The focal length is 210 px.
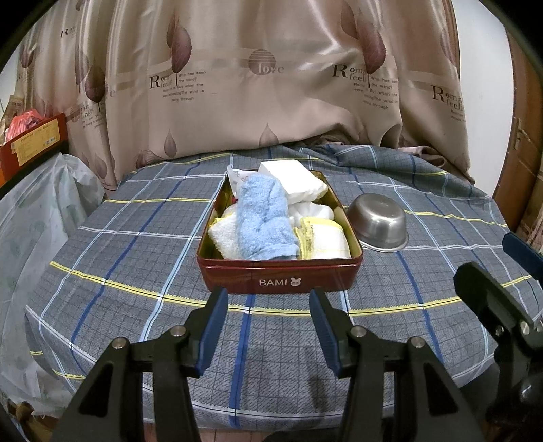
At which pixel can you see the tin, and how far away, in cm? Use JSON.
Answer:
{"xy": [280, 277], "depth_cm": 20.9}

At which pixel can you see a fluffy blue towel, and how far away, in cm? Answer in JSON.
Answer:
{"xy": [263, 218], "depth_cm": 22.4}

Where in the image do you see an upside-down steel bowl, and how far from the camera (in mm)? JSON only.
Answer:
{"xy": [378, 223], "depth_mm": 276}

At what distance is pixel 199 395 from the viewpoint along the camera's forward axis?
134 mm

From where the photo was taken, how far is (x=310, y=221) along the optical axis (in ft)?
0.781

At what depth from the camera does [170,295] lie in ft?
0.721

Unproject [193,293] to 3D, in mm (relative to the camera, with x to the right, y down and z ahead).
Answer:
(-86, 67, 224)

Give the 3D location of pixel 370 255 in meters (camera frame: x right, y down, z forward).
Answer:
(0.145, 0.029, 0.270)

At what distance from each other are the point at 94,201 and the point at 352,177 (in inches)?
39.05

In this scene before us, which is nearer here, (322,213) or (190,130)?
(322,213)

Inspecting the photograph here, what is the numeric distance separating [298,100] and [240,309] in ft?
1.683

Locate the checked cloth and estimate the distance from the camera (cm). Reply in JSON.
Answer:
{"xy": [119, 272], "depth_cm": 24.0}

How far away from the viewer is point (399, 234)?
0.913 feet

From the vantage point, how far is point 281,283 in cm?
21.5

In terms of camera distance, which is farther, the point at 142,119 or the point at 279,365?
the point at 142,119

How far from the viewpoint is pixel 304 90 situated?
45.1 centimetres

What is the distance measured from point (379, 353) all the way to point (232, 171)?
0.967 ft

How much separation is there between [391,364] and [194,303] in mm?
203

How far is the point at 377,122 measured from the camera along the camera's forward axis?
1.296 ft

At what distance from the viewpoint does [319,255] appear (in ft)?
0.727
